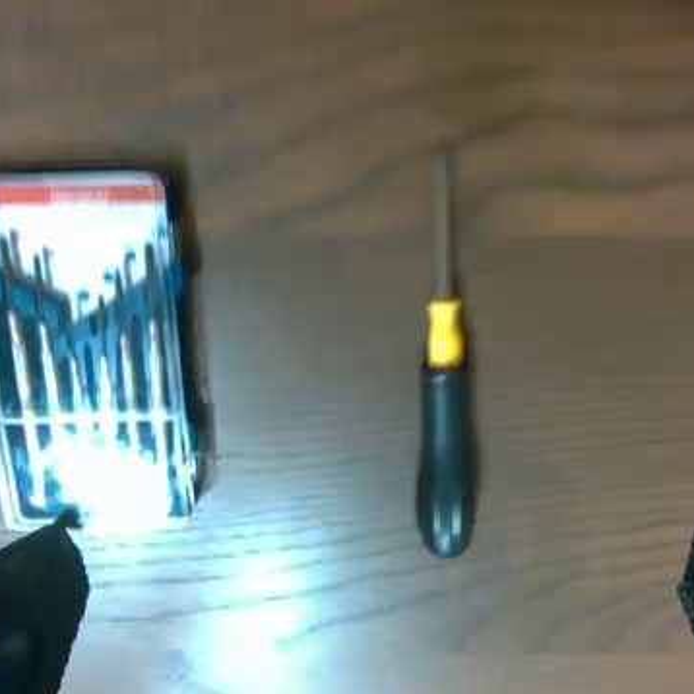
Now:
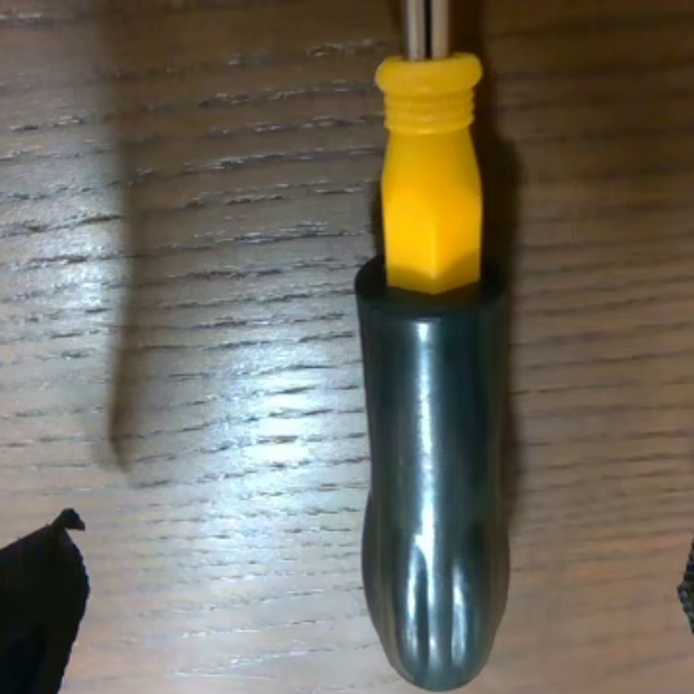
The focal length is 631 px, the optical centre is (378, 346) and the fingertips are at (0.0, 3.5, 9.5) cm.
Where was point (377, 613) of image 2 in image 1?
[421, 521]
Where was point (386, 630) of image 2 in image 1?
[423, 525]
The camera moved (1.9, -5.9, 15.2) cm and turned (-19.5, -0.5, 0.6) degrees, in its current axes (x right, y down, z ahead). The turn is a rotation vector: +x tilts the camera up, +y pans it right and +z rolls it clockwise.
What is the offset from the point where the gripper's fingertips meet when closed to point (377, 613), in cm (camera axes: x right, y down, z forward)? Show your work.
Match in image 1: (421, 521)
Lens distortion: small
Corrected for the turn = (421, 521) rotated by (19.5, 0.5, -0.6) degrees = (426, 301)
Disparity in y = 301 - 613 = -312 px
Pixels from centre = 301 - 346 = -45 px
Depth = (focal length × move down - pixels from centre × move ahead) / disparity = (631 × (-5.9) - (-45) × 15.2) / (-312) = (-3722.9 - (-684)) / (-312) = -3038.9 / (-312) = 9.7 cm
Right of the camera = (x - centre x) × depth / focal length = (377 - 378) × 9.7 / 631 = 0.0 cm
Down from the camera = (y - centre y) × depth / focal length = (613 - 346) × 9.7 / 631 = 4.1 cm
From the fingertips = (right, down, depth) - fingertips = (0.0, 4.1, 9.7) - (0.0, 3.5, 9.5) = (0.0, 0.6, 0.2) cm
Between the fingers? yes
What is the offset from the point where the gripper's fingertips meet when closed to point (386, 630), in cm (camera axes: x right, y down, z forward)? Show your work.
Match in image 1: (423, 525)
Lens distortion: small
Corrected for the turn = (423, 525) rotated by (19.5, 0.5, -0.6) degrees = (428, 305)
Disparity in y = 305 - 630 = -325 px
Pixels from centre = 305 - 346 = -41 px
Depth = (focal length × move down - pixels from centre × move ahead) / disparity = (631 × (-5.9) - (-41) × 15.2) / (-325) = (-3722.9 - (-623.2)) / (-325) = -3099.7 / (-325) = 9.5 cm
Right of the camera = (x - centre x) × depth / focal length = (386 - 378) × 9.5 / 631 = 0.1 cm
Down from the camera = (y - centre y) × depth / focal length = (630 - 346) × 9.5 / 631 = 4.3 cm
From the fingertips = (right, down, depth) - fingertips = (0.1, 4.3, 9.5) - (0.0, 3.5, 9.5) = (0.1, 0.8, 0.0) cm
Between the fingers? yes
